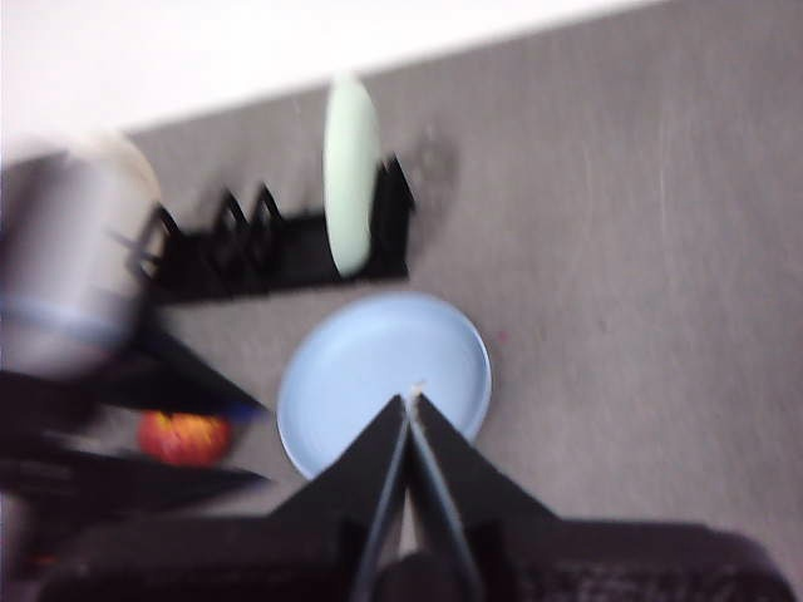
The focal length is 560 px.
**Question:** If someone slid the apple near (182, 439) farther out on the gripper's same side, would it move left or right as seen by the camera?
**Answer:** left

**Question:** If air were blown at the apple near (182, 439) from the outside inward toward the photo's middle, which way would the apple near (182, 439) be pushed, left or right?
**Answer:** right

